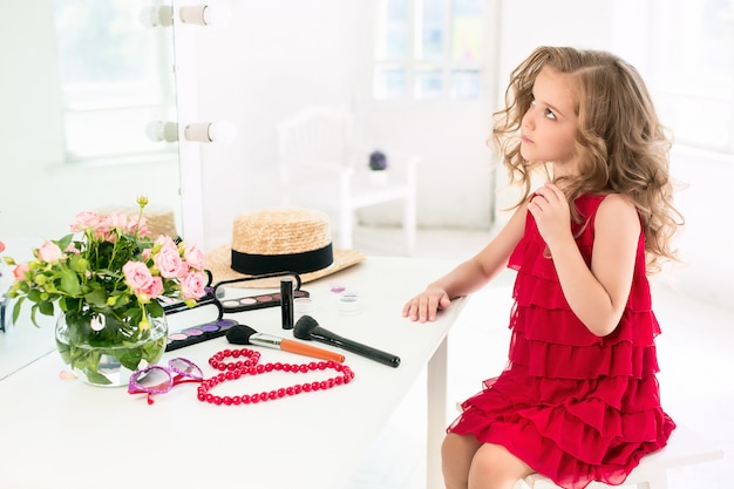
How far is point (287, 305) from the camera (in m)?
1.62
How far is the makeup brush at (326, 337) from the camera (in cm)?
154.3
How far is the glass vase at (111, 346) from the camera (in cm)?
133.1
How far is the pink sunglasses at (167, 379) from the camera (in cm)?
135.7
